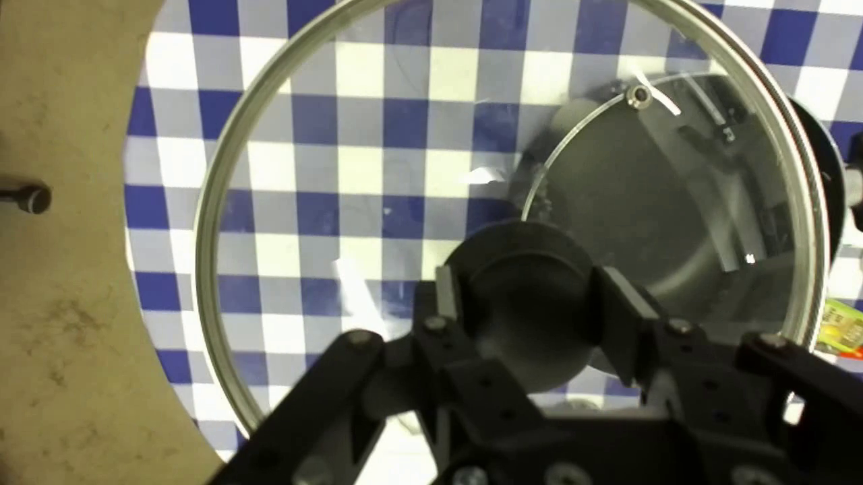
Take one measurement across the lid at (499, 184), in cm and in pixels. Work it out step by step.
Real span ≈ 24.2 cm
Edge pixels: (197, 231), (803, 137)
Span in the image = √((803 - 197)² + (231 - 137)²) = 613 px
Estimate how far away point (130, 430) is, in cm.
146.1
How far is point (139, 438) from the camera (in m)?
1.472
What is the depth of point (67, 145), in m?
1.173
